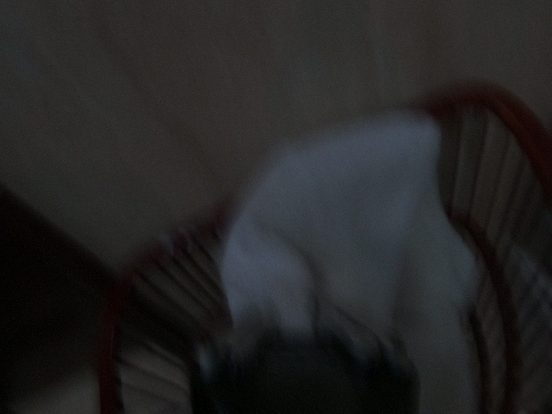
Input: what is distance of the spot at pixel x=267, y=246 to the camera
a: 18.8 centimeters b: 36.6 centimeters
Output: a
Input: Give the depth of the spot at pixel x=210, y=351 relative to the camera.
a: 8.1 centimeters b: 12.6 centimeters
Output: b
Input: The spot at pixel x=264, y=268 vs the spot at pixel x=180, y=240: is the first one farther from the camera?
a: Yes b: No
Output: b
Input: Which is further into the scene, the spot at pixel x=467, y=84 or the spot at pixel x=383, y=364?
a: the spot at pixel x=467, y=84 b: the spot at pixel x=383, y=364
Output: a
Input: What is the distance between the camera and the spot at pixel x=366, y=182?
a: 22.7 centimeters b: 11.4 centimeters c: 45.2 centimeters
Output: a
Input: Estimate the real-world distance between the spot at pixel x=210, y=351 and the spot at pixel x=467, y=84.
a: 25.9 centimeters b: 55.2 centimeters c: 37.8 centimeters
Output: a
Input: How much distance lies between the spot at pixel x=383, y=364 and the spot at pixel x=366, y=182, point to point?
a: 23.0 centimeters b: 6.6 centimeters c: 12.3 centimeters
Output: c
